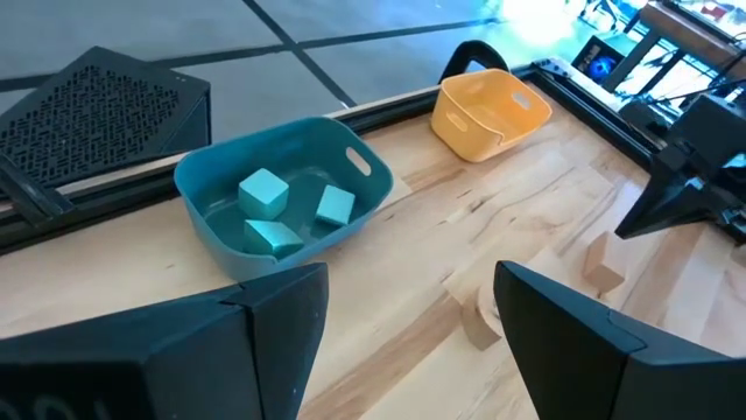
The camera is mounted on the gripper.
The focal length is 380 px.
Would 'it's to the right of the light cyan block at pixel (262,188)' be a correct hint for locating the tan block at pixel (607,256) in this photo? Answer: yes
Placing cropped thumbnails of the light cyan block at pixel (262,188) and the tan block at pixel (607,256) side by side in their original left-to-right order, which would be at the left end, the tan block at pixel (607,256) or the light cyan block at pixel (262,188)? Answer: the light cyan block
